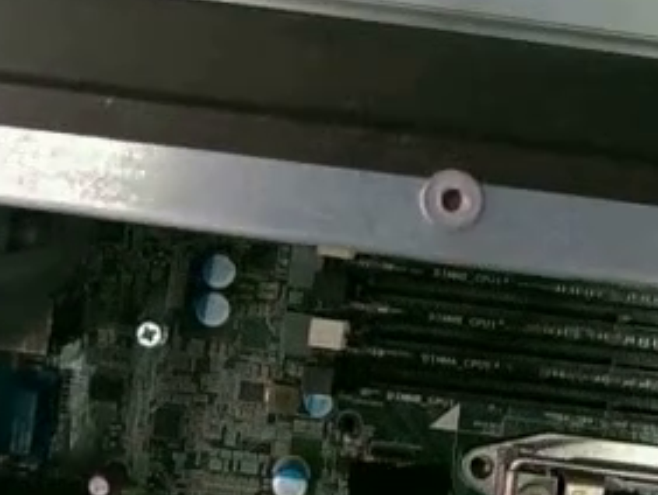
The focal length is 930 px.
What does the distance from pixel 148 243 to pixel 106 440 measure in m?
0.047

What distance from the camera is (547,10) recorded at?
9.73 inches

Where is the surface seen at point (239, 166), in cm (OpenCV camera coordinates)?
(-0.7, -0.7, 7.5)

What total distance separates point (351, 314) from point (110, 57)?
14.9 cm

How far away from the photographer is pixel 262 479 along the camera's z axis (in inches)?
8.93

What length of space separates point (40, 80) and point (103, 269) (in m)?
0.155

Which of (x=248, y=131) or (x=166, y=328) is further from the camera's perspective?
(x=166, y=328)

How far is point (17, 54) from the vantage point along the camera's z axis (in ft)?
0.241

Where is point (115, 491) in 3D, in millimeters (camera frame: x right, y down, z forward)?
(-50, 56, 223)

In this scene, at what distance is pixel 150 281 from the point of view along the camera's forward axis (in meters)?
0.225

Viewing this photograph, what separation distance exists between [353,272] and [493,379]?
0.043 m

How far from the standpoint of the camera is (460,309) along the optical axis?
0.223 m

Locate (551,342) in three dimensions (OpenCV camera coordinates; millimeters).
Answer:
(53, 22, 224)

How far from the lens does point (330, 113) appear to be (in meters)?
0.074

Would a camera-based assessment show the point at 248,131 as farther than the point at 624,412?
No

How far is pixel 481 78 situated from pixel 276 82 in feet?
0.054

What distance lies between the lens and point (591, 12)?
24.8 cm

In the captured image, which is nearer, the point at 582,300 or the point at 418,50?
the point at 418,50

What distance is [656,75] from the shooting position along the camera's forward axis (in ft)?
0.241

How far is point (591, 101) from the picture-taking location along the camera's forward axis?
7.4 centimetres
